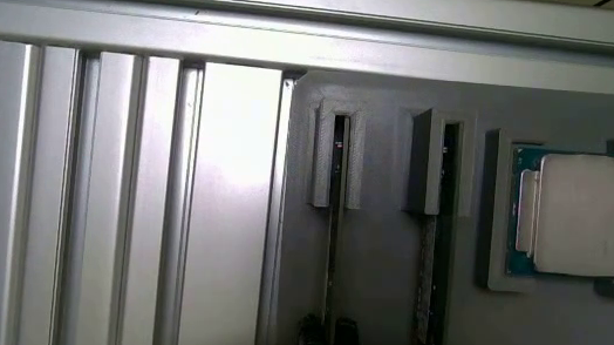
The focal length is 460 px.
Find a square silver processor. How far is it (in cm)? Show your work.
Pixel: (586, 211)
Edges: (582, 275), (590, 155)
Apparent size = √((590 − 582)² + (275 − 155)²) = 120 px
Actual size ≈ 4.1 cm
Distance from the camera = focal length × actual size ÷ apparent size = 460 × 4.1 ÷ 120 = 15.7 cm
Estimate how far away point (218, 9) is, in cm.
17.9
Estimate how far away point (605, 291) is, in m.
0.17
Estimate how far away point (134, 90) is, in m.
0.18
